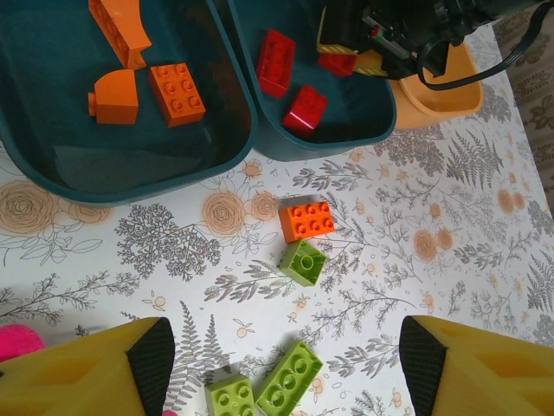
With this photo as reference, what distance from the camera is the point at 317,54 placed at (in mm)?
407

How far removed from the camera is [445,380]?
0.070 meters

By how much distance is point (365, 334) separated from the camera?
345mm

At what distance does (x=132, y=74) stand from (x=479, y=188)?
490 millimetres

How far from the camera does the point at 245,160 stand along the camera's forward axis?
12.94 inches

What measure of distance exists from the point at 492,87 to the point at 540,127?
152 mm

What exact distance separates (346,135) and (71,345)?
364 millimetres

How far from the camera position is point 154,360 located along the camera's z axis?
8.2cm

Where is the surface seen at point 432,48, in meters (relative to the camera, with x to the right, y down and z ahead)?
(0.128, -0.135, 0.281)

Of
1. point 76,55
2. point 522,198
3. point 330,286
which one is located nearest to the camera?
point 76,55

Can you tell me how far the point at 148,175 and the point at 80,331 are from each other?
0.126 m

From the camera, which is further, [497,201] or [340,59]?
[497,201]

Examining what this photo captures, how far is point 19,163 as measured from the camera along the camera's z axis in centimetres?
18.5

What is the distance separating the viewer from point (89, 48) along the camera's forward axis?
0.281 metres

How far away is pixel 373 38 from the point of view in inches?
10.31

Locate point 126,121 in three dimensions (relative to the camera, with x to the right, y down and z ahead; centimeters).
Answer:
(-12.6, -7.1, 27.6)

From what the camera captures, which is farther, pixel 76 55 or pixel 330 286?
pixel 330 286
